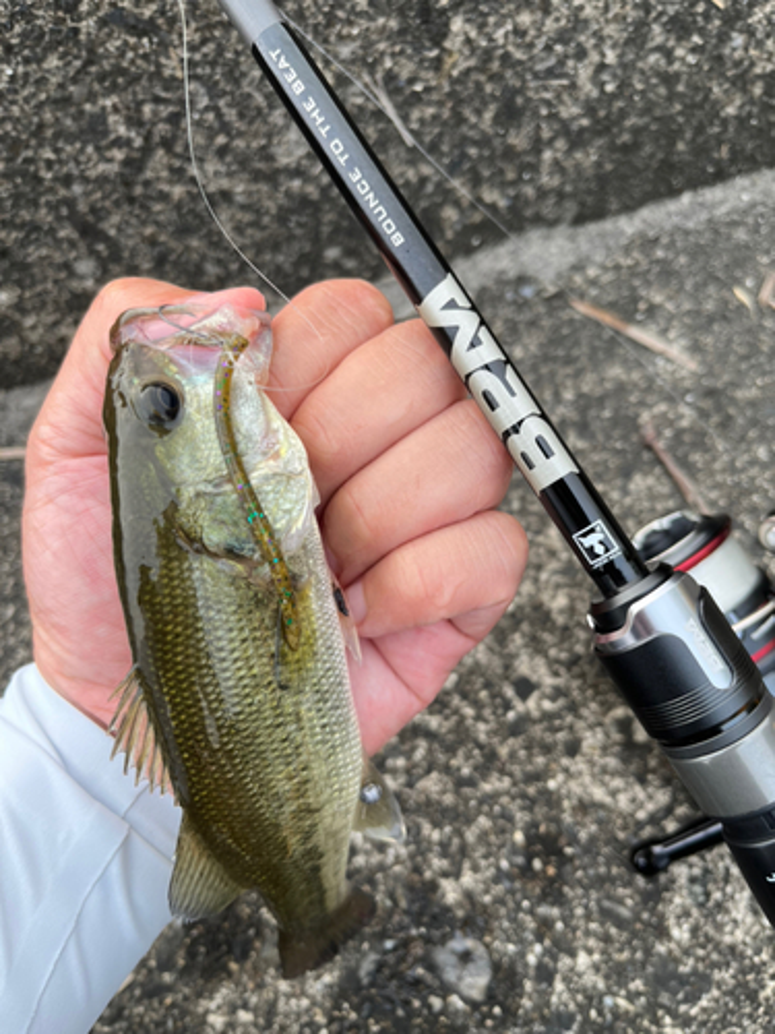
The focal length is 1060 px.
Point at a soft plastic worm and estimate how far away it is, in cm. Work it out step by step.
Pixel: (249, 493)
Edges: (224, 344), (294, 646)
Size in pixels = sqrt((294 - 224)**2 + (646 - 344)**2) = 310 px
Real size ~ 7.5 cm
Depth = focal length * real size / size in pixels = 1060 * 7.5 / 310 = 25.6 cm
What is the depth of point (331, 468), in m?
0.295
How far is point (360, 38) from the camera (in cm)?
34.5
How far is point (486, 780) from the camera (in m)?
0.368
